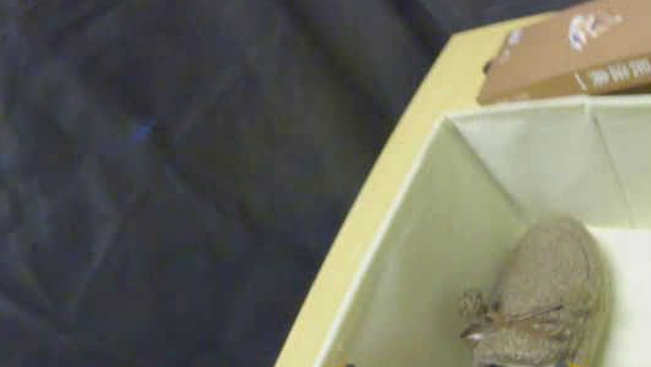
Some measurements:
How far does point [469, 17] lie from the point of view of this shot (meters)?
Roughly 0.833 m.

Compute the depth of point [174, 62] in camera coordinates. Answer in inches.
24.8 in from the camera.

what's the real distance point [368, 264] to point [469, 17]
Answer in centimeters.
approx 84.8 cm

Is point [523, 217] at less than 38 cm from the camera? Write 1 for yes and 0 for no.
1

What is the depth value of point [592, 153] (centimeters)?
Roughly 20.1 cm.

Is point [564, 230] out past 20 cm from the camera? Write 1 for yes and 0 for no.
1

